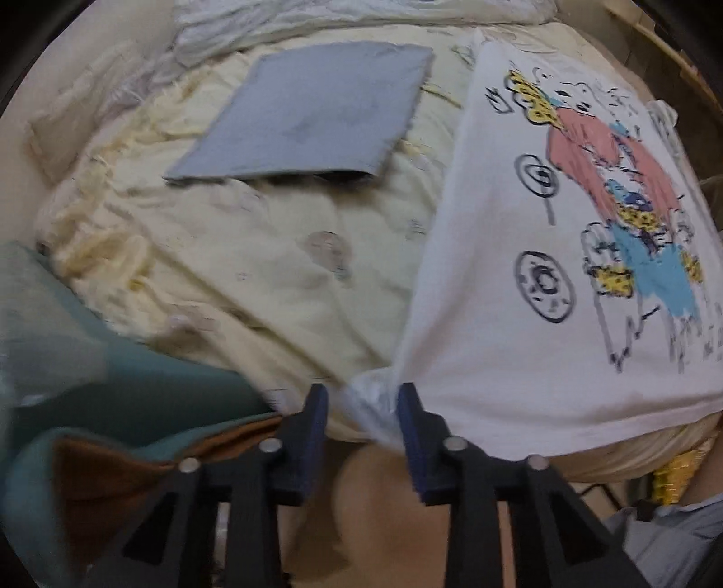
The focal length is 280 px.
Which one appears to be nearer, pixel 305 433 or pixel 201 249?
pixel 305 433

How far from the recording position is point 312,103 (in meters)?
0.295

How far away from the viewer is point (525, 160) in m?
0.221

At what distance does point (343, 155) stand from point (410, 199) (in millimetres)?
82

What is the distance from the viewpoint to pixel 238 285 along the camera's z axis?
212 mm

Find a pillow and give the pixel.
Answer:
(68, 131)

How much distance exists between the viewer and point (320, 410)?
0.104m

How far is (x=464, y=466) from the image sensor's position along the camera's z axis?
2.62 inches

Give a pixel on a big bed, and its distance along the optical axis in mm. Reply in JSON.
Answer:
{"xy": [253, 281], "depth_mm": 213}

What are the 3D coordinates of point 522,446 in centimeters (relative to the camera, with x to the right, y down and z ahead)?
(10.7, 8.7, 15.0)

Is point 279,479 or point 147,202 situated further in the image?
point 147,202

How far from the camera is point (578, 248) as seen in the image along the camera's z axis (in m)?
0.190

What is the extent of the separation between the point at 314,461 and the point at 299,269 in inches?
6.44

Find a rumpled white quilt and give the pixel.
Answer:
(316, 17)

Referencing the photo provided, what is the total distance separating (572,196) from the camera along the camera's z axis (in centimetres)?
20.4

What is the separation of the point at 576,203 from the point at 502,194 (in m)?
0.088

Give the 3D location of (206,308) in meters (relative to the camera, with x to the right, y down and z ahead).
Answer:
(-0.123, -0.006, 0.195)

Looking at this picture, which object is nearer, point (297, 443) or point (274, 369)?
point (297, 443)

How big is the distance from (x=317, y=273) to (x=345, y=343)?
6.0 cm

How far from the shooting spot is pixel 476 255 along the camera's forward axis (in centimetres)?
19.5
